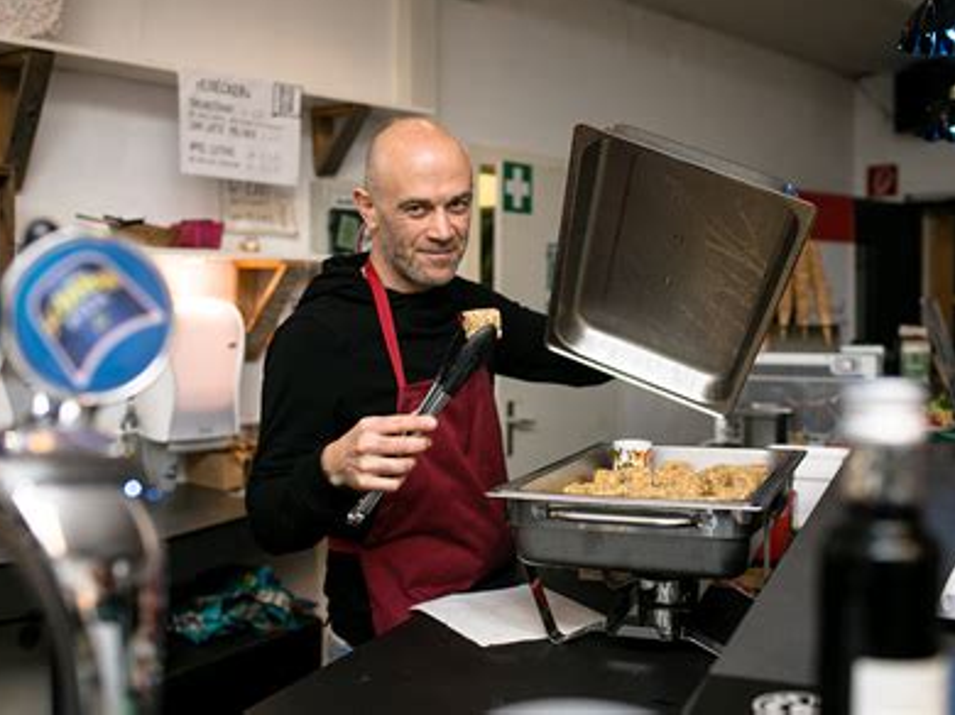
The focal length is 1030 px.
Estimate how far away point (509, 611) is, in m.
1.581
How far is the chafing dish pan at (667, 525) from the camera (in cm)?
129.2
